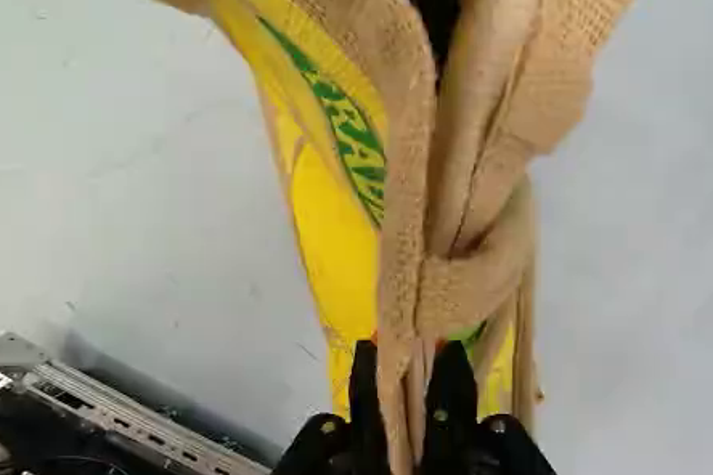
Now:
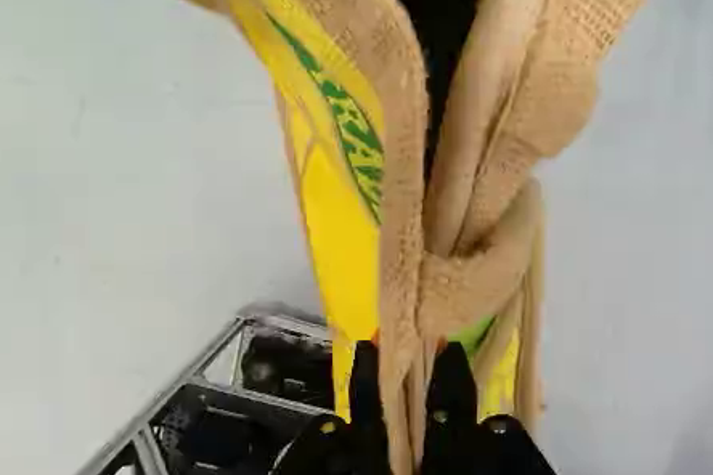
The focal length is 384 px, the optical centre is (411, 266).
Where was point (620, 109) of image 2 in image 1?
[619, 237]
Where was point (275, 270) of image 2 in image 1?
[81, 291]
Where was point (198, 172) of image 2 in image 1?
out of view
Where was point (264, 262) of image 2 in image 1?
[66, 274]
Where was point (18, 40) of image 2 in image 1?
out of view
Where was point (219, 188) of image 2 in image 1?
[21, 147]
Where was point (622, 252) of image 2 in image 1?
[560, 406]
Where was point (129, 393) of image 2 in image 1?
out of view
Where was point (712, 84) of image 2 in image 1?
out of view
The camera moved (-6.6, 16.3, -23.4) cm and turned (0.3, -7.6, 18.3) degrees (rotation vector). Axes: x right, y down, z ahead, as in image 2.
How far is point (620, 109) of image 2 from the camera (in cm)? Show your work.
Match in image 1: (619, 237)
Lens distortion: small
Without the rotation = (619, 237) rotated by (-0.3, 7.6, -18.3) degrees = (668, 159)
Shift in y = 159 - 109 = 50 px
Pixels from centre = 159 - 266 = -107 px
Depth = (focal length × move down - pixels from centre × move ahead) / shift = (384 × 16.3 - (-107) × (-23.4)) / 50 = (6259.2 - 2503.8) / 50 = 3755.4 / 50 = 75.1 cm
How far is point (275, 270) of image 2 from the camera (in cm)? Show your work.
Match in image 1: (81, 291)
Lens distortion: small
Without the rotation = (81, 291) rotated by (-0.3, 7.6, -18.3) degrees = (182, 376)
Shift in y = 376 - 270 = 106 px
Pixels from centre = 376 - 266 = 110 px
Depth = (focal length × move down - pixels from centre × move ahead) / shift = (384 × 16.3 - 110 × (-23.4)) / 106 = (6259.2 - (-2574)) / 106 = 8833.2 / 106 = 83.3 cm
